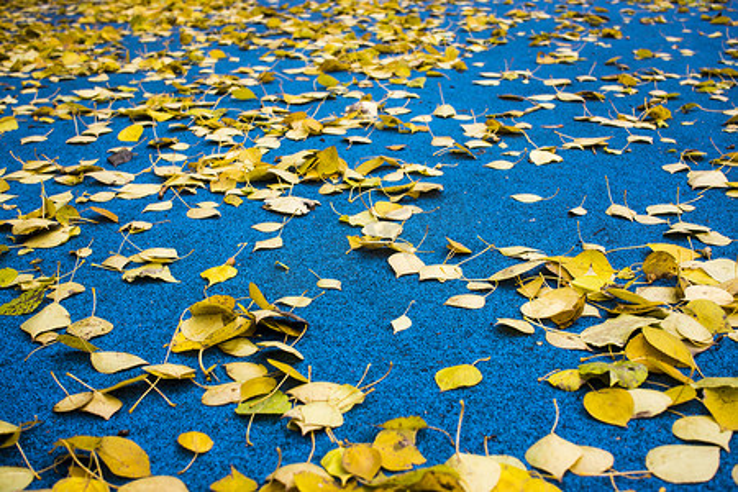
Between the yellow autumn leaf at (669, 345) and the single leaf lying flat at (684, 463), the one that lies farther from the camera is the yellow autumn leaf.
Between the spot at (291, 407) and the spot at (100, 294), the one that lies farther from the camera is the spot at (100, 294).
The z-distance from the camera to the spot at (430, 345) is 635 mm.
Seen from the camera, the spot at (276, 407) lies at a depth of 565 mm.
